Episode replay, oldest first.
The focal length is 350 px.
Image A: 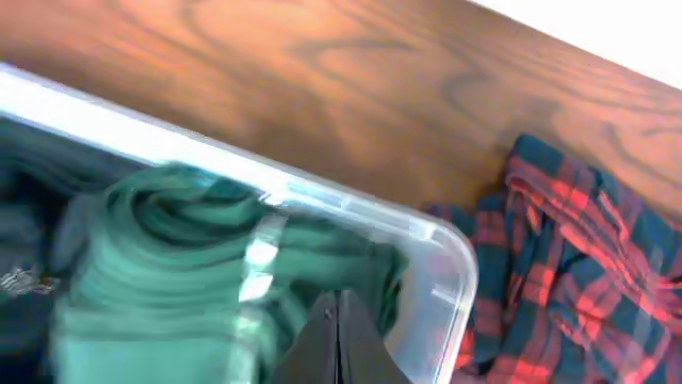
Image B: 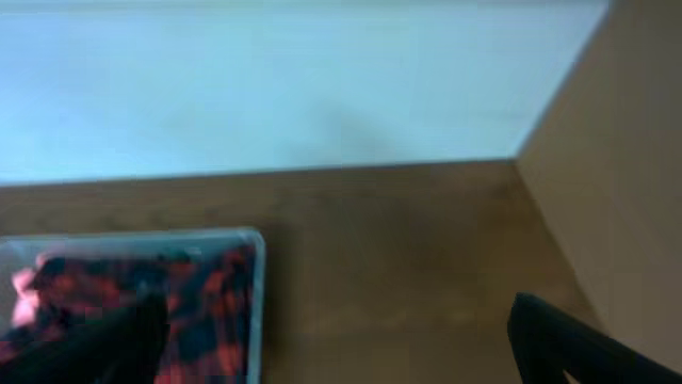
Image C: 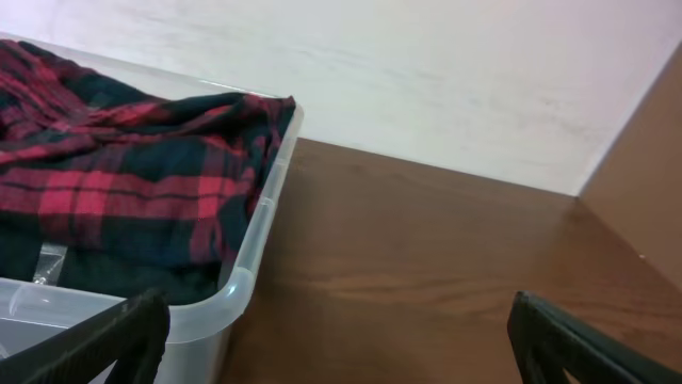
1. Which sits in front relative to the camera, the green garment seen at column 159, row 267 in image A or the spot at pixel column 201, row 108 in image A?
The green garment seen at column 159, row 267 in image A
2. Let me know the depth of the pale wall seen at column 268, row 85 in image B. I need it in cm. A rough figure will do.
59 centimetres
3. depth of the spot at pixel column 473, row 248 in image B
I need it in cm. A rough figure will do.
67 centimetres
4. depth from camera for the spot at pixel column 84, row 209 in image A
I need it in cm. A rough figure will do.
21 centimetres
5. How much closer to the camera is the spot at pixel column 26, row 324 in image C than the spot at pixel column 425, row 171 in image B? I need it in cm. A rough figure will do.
67 centimetres
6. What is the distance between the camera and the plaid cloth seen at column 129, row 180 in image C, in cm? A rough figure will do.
20 centimetres
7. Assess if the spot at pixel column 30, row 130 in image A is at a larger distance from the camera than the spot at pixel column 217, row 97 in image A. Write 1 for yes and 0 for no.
0
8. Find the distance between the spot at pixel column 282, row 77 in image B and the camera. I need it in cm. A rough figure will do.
58 centimetres
